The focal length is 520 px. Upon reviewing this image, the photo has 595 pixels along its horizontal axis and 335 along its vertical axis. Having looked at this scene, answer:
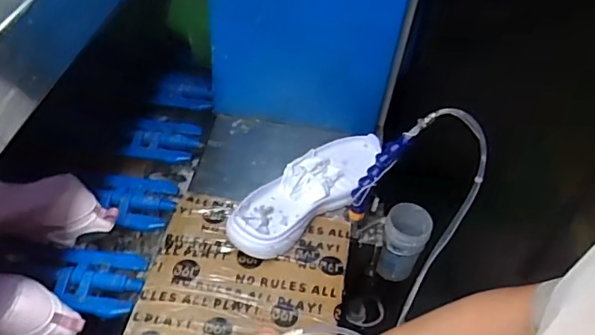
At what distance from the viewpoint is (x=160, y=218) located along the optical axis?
0.769 metres

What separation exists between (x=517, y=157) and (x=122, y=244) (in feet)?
2.980

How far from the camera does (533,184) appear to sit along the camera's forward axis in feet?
4.276

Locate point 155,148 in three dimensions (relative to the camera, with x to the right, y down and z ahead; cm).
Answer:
(-24.1, -3.3, 87.6)

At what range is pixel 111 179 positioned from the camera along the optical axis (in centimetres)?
80.3

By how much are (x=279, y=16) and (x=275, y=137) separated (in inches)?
7.51

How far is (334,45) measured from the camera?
85.2 centimetres

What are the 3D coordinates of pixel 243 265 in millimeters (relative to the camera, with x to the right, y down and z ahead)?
(-71, 128, 678)

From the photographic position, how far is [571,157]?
122.1 centimetres

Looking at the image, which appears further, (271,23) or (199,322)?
(271,23)

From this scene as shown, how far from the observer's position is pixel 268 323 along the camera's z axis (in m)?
0.625

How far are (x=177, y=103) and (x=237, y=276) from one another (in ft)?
1.365

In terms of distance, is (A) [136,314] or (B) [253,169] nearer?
(A) [136,314]

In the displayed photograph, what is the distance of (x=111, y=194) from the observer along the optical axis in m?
0.783

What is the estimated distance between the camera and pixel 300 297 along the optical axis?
2.138ft

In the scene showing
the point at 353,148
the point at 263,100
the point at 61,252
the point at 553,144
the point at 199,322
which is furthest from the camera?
the point at 553,144

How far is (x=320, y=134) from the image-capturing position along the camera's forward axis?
875mm

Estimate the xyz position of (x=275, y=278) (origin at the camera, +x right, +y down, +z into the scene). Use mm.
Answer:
(-29, 143, 665)

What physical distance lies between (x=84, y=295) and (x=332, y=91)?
1.702 feet

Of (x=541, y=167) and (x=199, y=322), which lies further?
(x=541, y=167)

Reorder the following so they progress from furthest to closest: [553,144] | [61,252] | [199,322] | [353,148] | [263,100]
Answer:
[553,144], [263,100], [353,148], [61,252], [199,322]

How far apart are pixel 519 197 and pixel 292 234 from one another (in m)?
0.866

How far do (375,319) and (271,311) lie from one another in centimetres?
58.1
